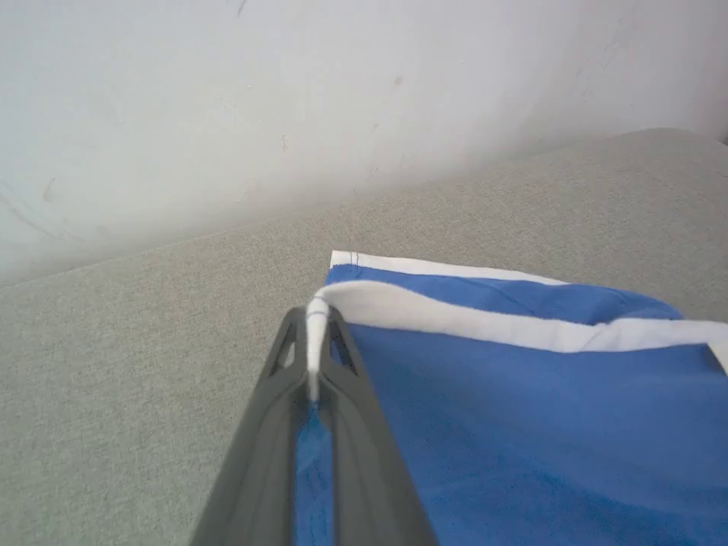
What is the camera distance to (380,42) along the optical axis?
333 mm

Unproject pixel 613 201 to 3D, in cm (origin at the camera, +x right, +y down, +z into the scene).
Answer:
(25.7, -7.5, 41.0)

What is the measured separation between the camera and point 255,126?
1.158 ft

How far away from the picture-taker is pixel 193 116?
1.057ft

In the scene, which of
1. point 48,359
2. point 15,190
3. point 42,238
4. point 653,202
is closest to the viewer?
point 48,359

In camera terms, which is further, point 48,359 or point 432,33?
point 432,33

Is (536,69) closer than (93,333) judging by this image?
No

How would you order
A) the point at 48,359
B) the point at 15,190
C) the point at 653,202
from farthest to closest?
the point at 653,202 > the point at 15,190 > the point at 48,359

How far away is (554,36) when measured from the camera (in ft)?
1.295

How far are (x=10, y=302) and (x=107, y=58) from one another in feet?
0.660

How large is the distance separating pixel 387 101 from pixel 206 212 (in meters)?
0.232

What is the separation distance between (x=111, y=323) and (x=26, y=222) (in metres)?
0.200

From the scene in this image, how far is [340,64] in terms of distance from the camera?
336 millimetres

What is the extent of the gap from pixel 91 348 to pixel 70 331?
25 millimetres

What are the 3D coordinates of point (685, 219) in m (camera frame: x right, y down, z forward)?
(0.327, -0.055, 0.403)

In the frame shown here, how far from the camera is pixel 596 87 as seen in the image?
0.484 metres

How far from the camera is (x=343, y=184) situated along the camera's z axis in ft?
1.506

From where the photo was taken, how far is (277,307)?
274 mm

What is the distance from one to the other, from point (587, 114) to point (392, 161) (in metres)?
0.282

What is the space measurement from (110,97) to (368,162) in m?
0.267

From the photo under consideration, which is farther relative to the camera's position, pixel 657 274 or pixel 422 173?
pixel 422 173

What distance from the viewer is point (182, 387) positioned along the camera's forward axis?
0.226 m

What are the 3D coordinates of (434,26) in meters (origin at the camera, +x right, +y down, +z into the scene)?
(0.063, -0.223, 0.338)
